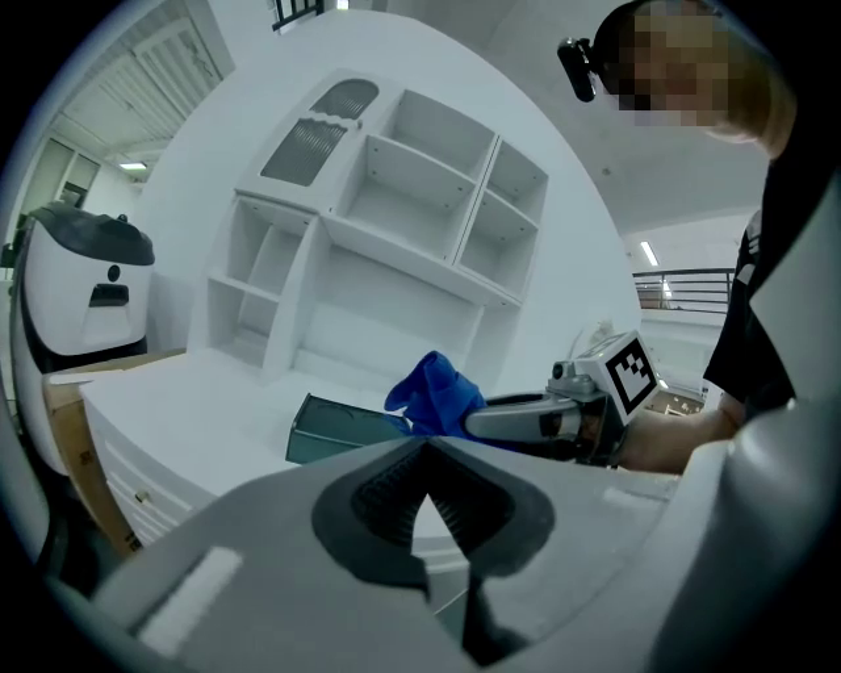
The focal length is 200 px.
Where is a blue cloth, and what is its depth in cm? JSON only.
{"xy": [436, 396], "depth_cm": 16.5}
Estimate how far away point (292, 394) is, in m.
0.506
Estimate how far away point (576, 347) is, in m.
1.067
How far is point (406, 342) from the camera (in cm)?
82.1
